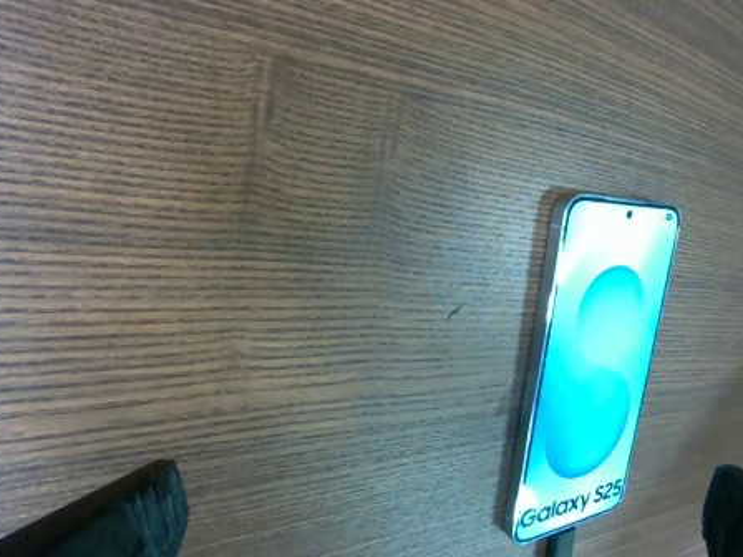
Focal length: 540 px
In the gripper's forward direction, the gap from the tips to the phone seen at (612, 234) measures 126 millimeters.
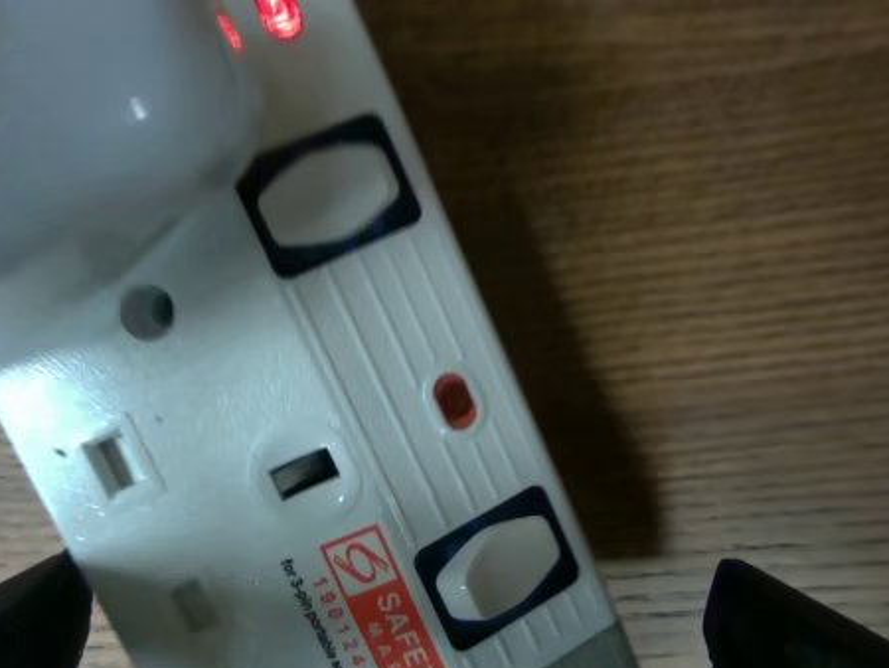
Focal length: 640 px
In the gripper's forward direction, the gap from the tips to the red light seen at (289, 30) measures 17 millimeters.
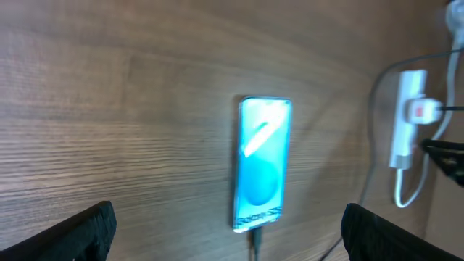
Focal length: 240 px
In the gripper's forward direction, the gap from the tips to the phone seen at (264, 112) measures 161 millimeters.
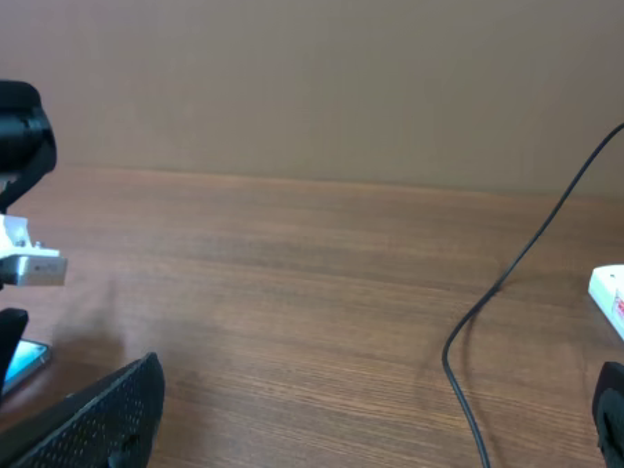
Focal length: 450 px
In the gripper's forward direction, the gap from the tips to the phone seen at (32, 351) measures 197 millimeters.
